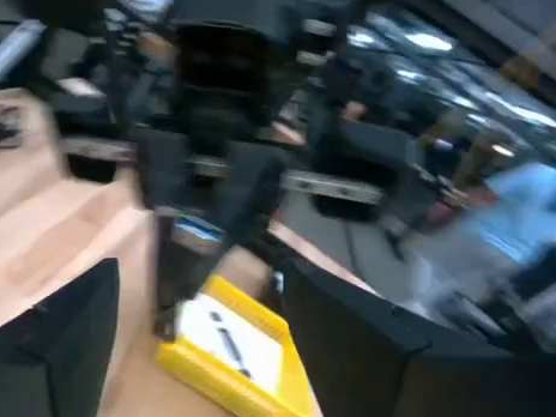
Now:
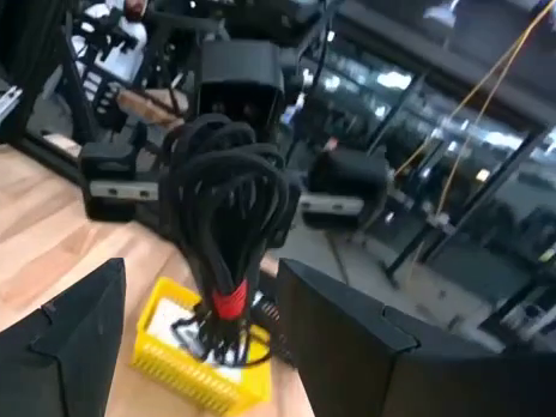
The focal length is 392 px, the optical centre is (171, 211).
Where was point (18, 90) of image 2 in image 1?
[33, 23]
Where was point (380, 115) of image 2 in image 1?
[409, 78]
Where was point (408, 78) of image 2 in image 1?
[445, 40]
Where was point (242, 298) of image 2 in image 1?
moved
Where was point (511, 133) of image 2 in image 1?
[546, 108]
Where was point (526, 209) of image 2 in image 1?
[546, 187]
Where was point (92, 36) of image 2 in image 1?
out of view
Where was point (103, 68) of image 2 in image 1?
[126, 6]
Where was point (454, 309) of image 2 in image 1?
[453, 284]
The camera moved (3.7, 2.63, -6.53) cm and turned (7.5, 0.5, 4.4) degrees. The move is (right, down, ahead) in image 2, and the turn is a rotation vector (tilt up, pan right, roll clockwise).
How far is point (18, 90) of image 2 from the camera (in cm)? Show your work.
Match in image 1: (33, 23)
Lens distortion: small
With the camera's turn undone = (33, 23) rotated by (-7.5, -0.5, -4.4) degrees = (25, 93)
Shift in x = 25 − 18 = 7 px, too small to triangulate
Depth ≈ 69.0 cm
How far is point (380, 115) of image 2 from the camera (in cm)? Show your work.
Match in image 1: (409, 78)
Lens distortion: small
With the camera's turn undone = (409, 78) rotated by (-7.5, -0.5, -4.4) degrees = (387, 117)
Shift in x = 387 − 380 = 7 px, too small to triangulate
Depth ≈ 393.9 cm
